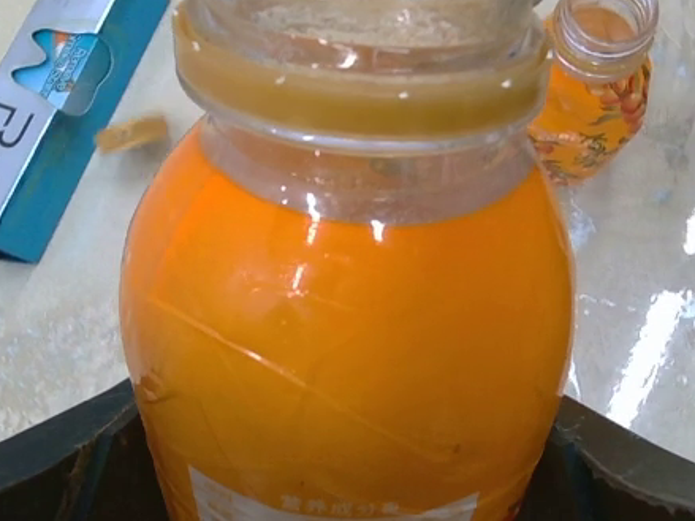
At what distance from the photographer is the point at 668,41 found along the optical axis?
1.122 ft

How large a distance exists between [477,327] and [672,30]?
13.84 inches

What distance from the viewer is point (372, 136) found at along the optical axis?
2.53 inches

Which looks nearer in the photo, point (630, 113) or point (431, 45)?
point (431, 45)

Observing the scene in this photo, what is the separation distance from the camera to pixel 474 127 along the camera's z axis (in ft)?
0.219

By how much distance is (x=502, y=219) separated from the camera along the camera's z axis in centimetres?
7.3

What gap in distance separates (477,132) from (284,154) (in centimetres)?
2.1

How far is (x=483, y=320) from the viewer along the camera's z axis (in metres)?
0.071

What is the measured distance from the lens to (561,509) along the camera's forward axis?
84 millimetres

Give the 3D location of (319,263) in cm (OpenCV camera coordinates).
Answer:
(-0.3, 0.0, 6.8)

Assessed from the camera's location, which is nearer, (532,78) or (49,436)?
(532,78)

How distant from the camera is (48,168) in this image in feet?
1.145

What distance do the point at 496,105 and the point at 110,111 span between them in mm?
356

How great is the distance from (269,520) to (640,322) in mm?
277

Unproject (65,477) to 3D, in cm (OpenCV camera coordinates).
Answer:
(-3.5, 2.7, 7.8)

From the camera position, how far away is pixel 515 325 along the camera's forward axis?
74 millimetres

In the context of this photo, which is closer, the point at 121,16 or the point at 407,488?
the point at 407,488

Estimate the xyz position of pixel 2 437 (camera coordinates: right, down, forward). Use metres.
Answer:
(-0.186, 0.096, 0.341)

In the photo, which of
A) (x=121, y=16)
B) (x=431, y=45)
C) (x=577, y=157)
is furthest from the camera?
(x=121, y=16)

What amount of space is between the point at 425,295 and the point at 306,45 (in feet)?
0.096

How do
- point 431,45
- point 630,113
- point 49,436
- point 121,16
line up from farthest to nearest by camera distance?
point 121,16 > point 630,113 > point 49,436 > point 431,45

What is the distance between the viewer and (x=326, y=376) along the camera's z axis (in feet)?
0.222

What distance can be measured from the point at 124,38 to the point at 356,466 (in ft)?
1.185
